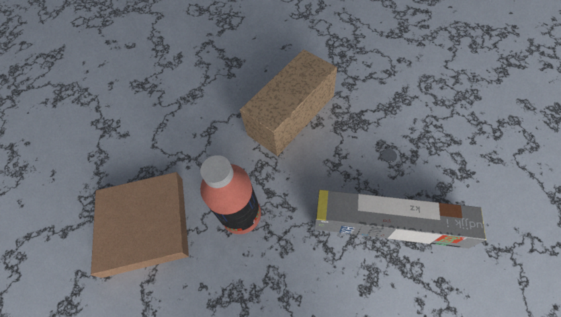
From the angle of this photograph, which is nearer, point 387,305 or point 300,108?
point 387,305

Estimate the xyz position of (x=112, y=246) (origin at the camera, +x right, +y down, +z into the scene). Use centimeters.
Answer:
(-21.1, 11.0, 40.0)

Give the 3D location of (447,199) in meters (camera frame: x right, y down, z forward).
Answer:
(0.223, 0.054, 0.426)

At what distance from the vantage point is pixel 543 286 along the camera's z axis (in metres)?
0.370

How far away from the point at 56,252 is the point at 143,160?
16.4cm

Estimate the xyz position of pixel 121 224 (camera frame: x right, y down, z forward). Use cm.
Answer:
(-20.6, 8.6, 41.2)

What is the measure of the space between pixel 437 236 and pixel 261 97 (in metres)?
0.282

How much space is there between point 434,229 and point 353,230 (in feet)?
0.299

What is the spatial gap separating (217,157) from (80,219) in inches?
10.58

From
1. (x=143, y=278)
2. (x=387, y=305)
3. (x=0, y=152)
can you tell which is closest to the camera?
(x=387, y=305)

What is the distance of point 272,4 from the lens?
0.638 metres

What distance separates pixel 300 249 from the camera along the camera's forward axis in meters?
0.407

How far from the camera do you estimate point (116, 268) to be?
387 mm

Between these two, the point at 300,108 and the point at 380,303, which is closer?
the point at 380,303

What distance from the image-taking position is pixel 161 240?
0.399 metres

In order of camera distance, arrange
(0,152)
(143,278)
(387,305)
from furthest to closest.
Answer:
(0,152) → (143,278) → (387,305)

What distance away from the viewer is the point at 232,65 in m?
0.567

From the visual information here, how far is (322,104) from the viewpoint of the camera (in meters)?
0.501

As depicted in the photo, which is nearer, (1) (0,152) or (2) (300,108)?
(2) (300,108)

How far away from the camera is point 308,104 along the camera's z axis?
1.490 feet

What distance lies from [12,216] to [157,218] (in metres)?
0.228

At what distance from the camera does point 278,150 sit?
46.5 cm

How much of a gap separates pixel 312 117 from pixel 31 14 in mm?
651
